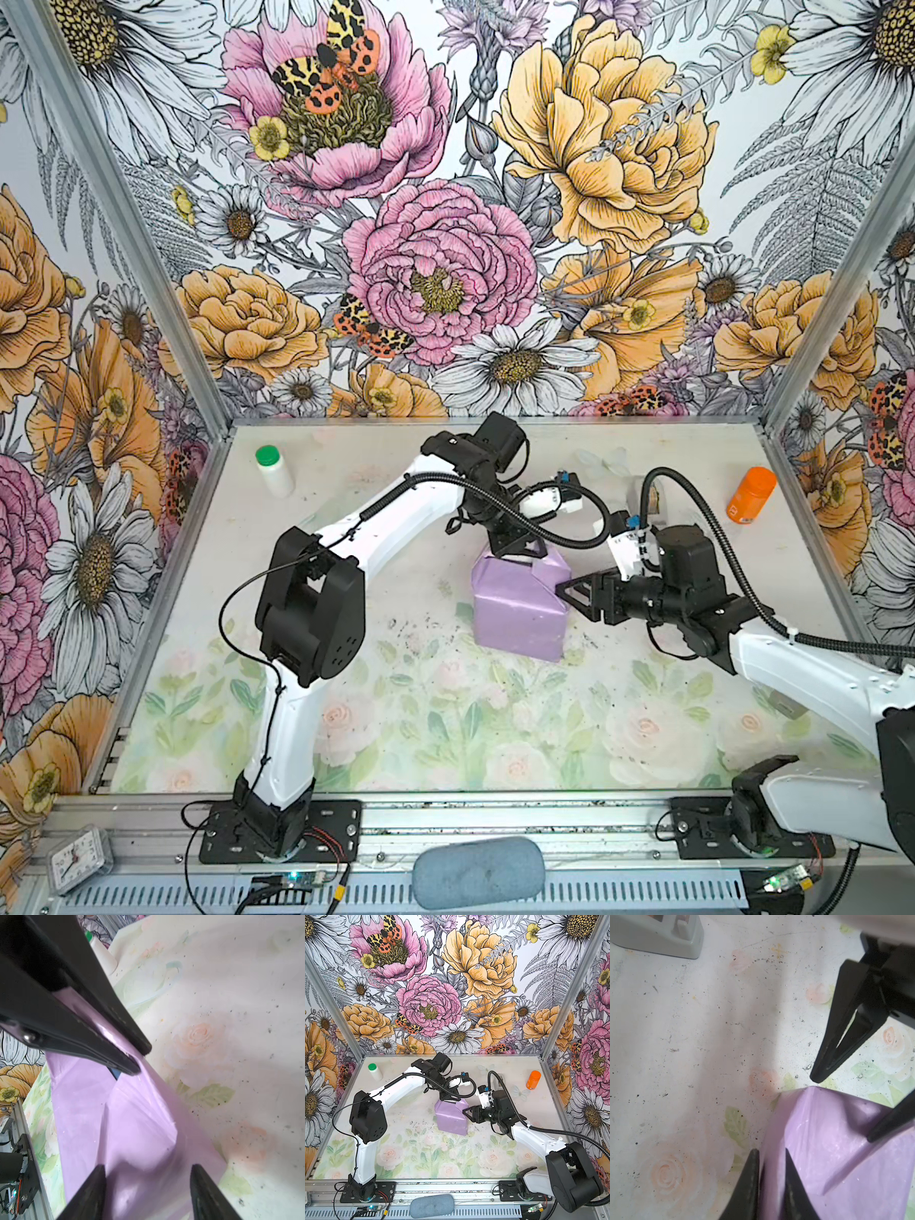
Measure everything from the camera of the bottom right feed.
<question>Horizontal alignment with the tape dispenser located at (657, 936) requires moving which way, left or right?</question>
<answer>left</answer>
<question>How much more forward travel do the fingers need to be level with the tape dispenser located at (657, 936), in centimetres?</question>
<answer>19.8</answer>
